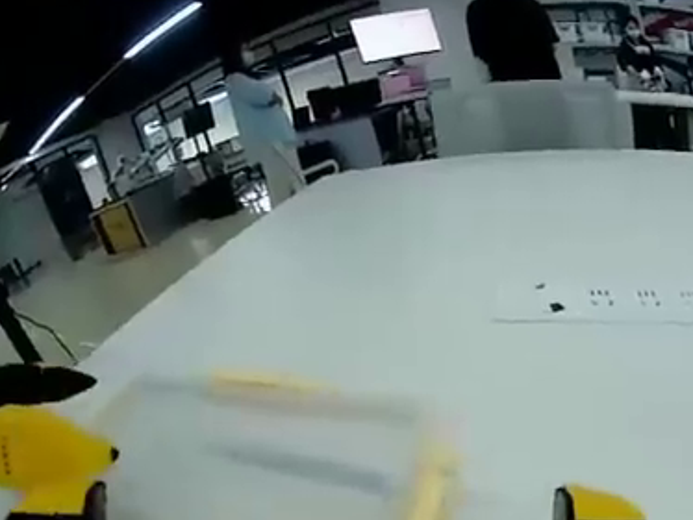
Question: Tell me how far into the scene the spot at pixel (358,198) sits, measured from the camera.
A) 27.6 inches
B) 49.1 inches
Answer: A

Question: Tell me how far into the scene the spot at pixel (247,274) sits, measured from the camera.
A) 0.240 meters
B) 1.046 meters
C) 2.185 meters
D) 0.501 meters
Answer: D

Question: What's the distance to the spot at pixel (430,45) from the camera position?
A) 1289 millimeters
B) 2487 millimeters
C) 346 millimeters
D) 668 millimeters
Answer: B

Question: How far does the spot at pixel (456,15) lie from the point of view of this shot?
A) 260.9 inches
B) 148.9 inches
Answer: B

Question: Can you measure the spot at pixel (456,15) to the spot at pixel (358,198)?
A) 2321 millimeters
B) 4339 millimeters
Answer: B

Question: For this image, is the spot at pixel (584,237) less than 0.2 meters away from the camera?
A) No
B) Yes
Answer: A

